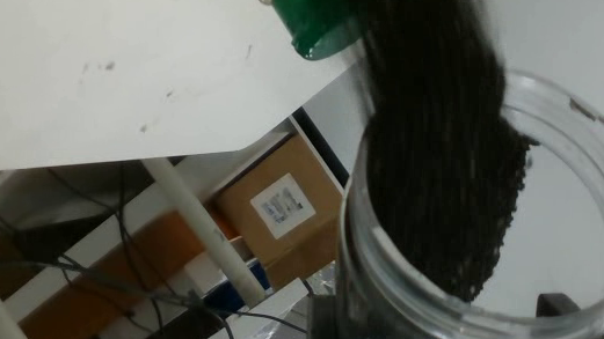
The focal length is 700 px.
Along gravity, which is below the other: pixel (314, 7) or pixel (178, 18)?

Pixel (178, 18) is lower.

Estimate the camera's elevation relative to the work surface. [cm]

It's 18.4 centimeters up.

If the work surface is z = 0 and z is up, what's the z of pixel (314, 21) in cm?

It's 10.5 centimeters up.

